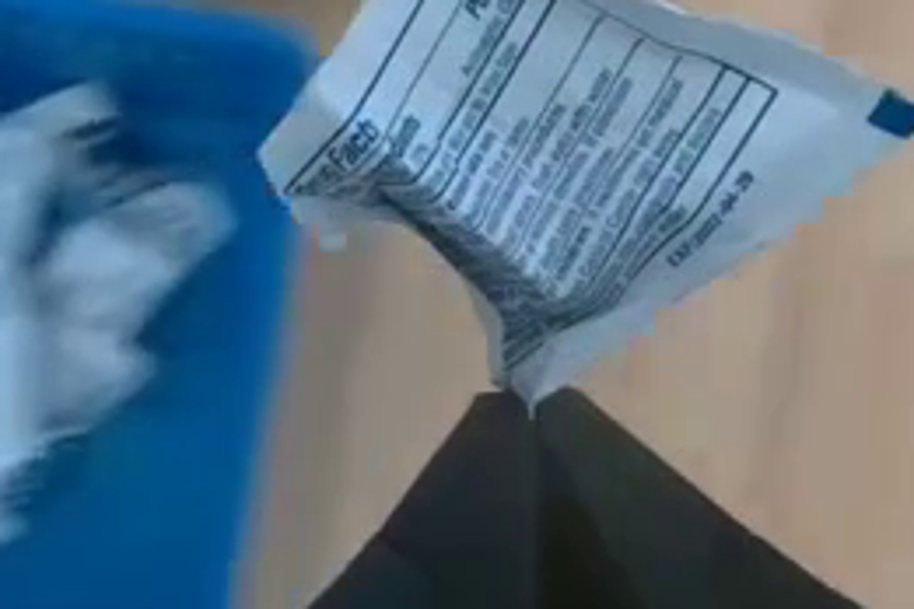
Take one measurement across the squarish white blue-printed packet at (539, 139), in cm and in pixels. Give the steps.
Physical size ≈ 4.2 cm
Edges: (351, 22), (738, 262)
Size in pixels = √((738 − 351)² + (262 − 22)²) = 455 px
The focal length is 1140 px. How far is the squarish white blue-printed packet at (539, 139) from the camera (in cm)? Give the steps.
Depth = focal length × physical size / size in pixels = 1140 × 4.2 / 455 = 10.5 cm
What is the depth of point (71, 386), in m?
0.227
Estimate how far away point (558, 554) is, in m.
0.082
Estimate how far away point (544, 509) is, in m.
0.081
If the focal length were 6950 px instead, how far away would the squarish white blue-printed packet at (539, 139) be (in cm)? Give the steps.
Depth = focal length × physical size / size in pixels = 6950 × 4.2 / 455 = 64.2 cm
